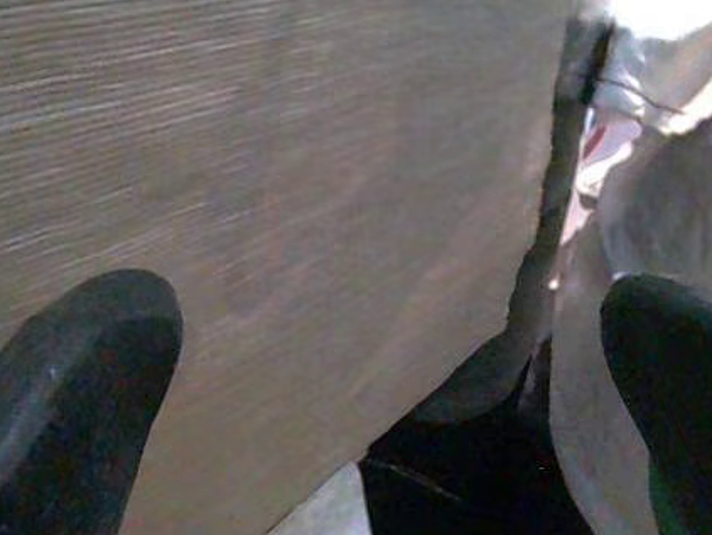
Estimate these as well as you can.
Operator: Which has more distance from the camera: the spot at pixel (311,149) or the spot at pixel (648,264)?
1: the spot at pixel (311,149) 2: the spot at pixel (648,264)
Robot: 2
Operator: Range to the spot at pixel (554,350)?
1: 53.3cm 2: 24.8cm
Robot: 1
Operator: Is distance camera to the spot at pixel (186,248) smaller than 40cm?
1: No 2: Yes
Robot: 2
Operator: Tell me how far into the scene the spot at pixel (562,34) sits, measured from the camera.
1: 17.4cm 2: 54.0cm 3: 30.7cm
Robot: 3
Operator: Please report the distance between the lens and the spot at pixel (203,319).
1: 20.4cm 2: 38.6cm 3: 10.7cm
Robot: 1
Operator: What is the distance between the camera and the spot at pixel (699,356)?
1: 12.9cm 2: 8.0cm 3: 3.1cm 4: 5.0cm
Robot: 2
